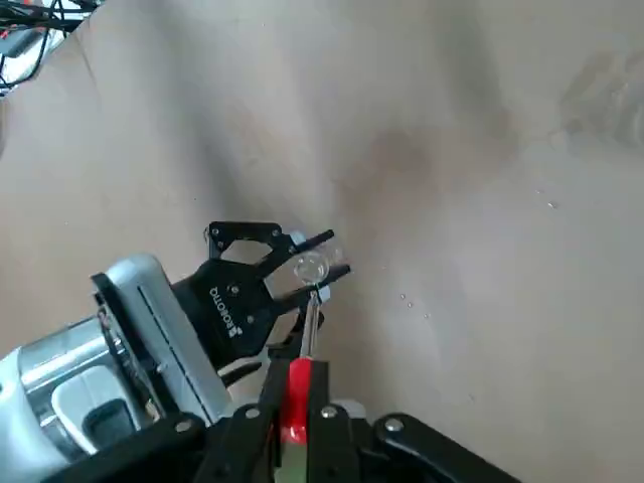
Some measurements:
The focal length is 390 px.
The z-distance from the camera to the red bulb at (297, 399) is 0.130 meters.
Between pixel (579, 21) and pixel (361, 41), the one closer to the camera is pixel (579, 21).
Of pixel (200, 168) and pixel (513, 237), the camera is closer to pixel (513, 237).
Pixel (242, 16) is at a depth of 0.455 meters.
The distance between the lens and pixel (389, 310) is 0.481 meters.
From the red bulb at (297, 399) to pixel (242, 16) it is 0.464 meters.
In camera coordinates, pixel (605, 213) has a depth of 0.357 meters.
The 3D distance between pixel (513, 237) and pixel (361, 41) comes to 0.257 meters.
